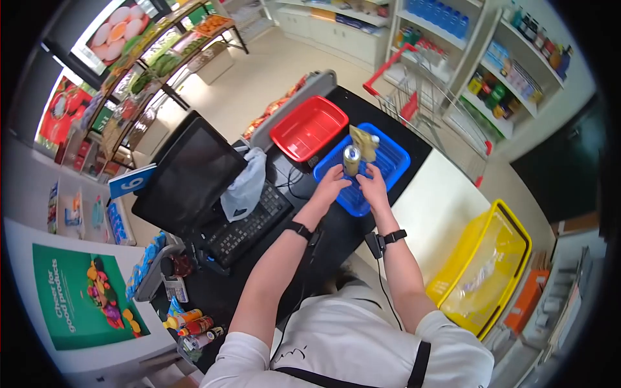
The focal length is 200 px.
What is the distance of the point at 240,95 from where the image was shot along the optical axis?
177.9 centimetres

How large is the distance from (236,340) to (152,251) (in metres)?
0.659

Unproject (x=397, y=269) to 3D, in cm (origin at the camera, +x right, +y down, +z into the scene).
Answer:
(20.6, 18.0, 40.5)

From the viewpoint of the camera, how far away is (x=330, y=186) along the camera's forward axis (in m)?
0.495

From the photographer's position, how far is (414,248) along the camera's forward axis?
24.74 inches

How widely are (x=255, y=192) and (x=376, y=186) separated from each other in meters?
0.445

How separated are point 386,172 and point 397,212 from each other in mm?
168

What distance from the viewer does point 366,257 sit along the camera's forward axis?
0.661 meters

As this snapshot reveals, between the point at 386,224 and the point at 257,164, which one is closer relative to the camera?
the point at 386,224

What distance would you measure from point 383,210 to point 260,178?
0.467 metres

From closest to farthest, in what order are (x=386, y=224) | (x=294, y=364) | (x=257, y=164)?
(x=294, y=364) → (x=386, y=224) → (x=257, y=164)

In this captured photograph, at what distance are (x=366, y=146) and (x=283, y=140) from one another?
0.373 metres

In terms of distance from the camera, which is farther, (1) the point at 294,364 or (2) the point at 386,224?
(2) the point at 386,224

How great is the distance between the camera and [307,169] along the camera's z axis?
2.848 ft

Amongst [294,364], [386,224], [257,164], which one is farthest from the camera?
[257,164]

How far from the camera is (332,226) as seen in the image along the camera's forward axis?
0.749m

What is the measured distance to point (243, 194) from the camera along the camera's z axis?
29.85 inches

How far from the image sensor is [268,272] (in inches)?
14.91

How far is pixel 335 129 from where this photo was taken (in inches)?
30.97

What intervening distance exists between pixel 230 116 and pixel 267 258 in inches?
73.52

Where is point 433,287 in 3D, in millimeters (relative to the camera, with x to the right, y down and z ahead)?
(423, 322, 524)

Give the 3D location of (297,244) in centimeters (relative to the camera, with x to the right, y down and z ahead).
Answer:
(-2.5, 11.7, 43.7)
